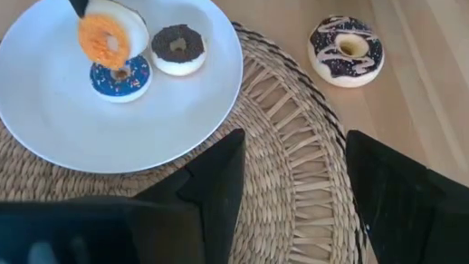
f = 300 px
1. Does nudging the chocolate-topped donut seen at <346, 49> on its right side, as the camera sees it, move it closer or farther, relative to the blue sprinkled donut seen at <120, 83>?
closer
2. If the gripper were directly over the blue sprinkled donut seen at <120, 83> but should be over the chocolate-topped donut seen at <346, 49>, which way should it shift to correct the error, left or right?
right
